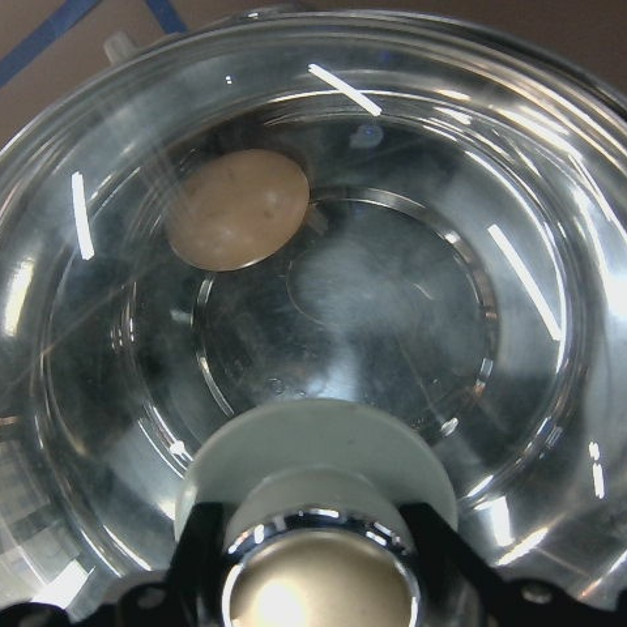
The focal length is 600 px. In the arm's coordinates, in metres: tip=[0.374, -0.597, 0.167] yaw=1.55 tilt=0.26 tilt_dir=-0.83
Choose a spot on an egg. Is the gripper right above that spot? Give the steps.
Egg: at (242, 205)
Where the gripper would land: (344, 365)
Offset right in the image ≈ -0.037 m
Offset up in the image ≈ 0.078 m
Image right, in the arm's axes = (cos(yaw), sin(yaw)) = (cos(1.55), sin(1.55)) = (0.021, 1.000)
Image up, in the arm's axes = (-sin(yaw), cos(yaw)) = (-1.000, 0.021)
Move = offset right × image right + offset up × image up = -0.037 × (0.021, 1.000) + 0.078 × (-1.000, 0.021) = (-0.079, -0.035) m
Target = tip + move = (0.374, -0.597) + (-0.079, -0.035) = (0.295, -0.632) m
Distance to move = √((-0.079)² + (-0.035)²) = 0.086 m
Lined up (within 0.02 m)? 0.086 ≥ 0.02, so no
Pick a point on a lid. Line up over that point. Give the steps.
Lid: at (470, 280)
Where the gripper would land: (344, 365)
Offset right in the image ≈ 0.054 m
Offset up in the image ≈ 0.043 m
Image right, in the arm's axes = (cos(yaw), sin(yaw)) = (cos(1.55), sin(1.55)) = (0.021, 1.000)
Image up, in the arm's axes = (-sin(yaw), cos(yaw)) = (-1.000, 0.021)
Move = offset right × image right + offset up × image up = 0.054 × (0.021, 1.000) + 0.043 × (-1.000, 0.021) = (-0.042, 0.055) m
Target = tip + move = (0.374, -0.597) + (-0.042, 0.055) = (0.332, -0.542) m
Distance to move = √((-0.042)² + 0.055²) = 0.069 m
Lined up before moving (within 0.02 m)? 0.069 ≥ 0.02, so no
